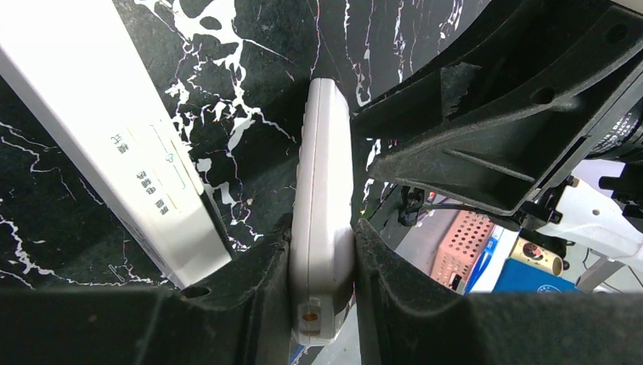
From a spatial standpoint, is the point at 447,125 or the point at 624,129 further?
the point at 624,129

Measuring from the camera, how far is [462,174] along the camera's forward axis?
7.19 inches

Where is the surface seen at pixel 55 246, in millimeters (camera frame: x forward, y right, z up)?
(126, -90, -22)

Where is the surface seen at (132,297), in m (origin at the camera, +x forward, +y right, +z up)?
(0.034, -0.017, -0.010)

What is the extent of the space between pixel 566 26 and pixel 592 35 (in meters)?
0.028

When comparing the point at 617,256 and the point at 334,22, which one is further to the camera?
the point at 617,256

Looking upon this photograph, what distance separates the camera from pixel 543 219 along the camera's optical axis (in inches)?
15.65

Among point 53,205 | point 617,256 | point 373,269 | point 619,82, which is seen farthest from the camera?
point 617,256

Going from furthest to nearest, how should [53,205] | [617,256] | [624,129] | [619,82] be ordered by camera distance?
[617,256] > [624,129] > [619,82] > [53,205]

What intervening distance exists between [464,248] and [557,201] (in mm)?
406

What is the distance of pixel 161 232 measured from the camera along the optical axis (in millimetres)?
123

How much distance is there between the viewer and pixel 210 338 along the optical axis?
0.049 m

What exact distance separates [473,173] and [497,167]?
13mm

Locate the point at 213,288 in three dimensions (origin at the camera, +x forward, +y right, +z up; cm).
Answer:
(7.7, -2.2, -2.2)

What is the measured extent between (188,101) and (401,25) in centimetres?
18.2

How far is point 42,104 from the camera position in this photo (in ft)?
0.273

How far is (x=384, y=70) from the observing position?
0.884ft

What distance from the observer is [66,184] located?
0.120 metres

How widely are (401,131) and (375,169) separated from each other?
52 mm

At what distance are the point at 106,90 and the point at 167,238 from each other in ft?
0.179

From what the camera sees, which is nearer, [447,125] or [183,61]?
[183,61]

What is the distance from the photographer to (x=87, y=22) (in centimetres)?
8.3

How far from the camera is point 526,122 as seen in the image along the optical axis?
165 mm
